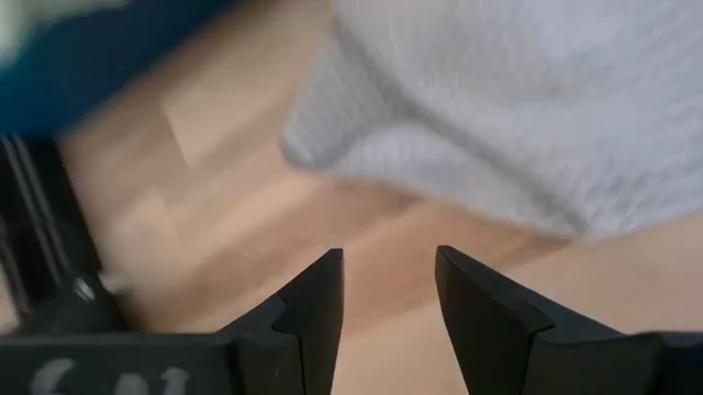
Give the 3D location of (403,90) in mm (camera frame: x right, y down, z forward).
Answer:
(21, -48, 154)

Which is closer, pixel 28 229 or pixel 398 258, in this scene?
pixel 398 258

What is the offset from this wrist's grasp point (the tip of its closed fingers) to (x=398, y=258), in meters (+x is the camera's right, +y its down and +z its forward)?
(0.011, 0.009, 0.066)

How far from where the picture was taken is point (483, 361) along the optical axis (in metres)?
0.07

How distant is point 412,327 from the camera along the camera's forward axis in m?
0.17

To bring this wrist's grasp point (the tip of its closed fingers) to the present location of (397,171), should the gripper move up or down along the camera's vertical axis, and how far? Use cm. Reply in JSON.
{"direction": "up", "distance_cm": 3.2}

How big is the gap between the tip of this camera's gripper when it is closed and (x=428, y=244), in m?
0.07

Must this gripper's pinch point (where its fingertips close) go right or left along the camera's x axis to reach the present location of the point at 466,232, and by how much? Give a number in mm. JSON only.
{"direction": "right", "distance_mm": 41}

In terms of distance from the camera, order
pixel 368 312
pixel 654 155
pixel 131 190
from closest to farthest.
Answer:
pixel 654 155 → pixel 368 312 → pixel 131 190

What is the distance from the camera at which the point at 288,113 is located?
19.5 cm

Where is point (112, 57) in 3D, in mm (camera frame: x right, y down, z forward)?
(-140, -83, 204)

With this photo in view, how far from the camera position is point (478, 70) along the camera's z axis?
0.16 metres

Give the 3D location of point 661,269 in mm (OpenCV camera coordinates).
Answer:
(120, 27, 138)

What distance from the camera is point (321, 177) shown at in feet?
0.62

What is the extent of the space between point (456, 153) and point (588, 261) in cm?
7.1

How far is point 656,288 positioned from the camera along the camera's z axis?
0.14 metres

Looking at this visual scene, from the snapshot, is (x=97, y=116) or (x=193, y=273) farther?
(x=97, y=116)

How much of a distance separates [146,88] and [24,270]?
0.16 metres

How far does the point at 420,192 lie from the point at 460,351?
93 millimetres

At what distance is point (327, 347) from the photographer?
78 mm

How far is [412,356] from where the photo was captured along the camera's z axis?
17.5 centimetres

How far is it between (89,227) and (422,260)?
241mm

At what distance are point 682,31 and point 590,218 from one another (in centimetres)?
7.7

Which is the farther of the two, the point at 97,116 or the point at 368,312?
the point at 97,116

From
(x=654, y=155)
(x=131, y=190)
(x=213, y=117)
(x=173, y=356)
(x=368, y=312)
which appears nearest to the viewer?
(x=173, y=356)

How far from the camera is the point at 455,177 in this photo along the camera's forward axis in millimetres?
156
